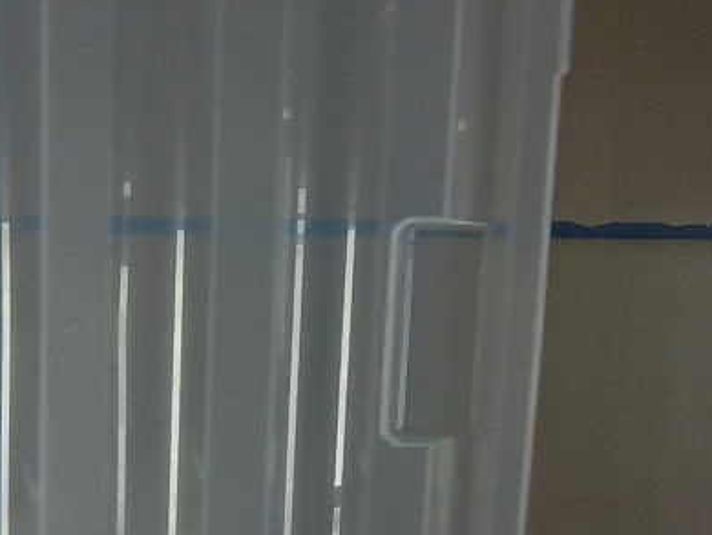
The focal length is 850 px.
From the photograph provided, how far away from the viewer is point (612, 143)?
50.8 centimetres

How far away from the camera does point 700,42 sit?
508mm

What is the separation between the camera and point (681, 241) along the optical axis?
0.52 metres

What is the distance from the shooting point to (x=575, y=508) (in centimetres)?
53.4

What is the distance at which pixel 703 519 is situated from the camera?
21.53 inches

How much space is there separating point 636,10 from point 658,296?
16.7 cm

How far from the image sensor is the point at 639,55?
504 millimetres

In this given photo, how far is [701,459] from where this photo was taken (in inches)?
21.32

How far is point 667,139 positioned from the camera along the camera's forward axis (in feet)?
1.68

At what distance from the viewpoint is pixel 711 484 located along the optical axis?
0.54 meters

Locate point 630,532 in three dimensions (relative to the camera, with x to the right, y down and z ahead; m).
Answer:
(0.170, 0.165, 0.541)

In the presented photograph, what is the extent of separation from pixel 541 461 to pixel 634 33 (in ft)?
0.84

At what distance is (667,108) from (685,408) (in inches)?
7.13

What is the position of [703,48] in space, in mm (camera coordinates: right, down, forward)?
(200, -126, 509)

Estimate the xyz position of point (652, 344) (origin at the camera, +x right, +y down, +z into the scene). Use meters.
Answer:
(0.178, 0.046, 0.527)
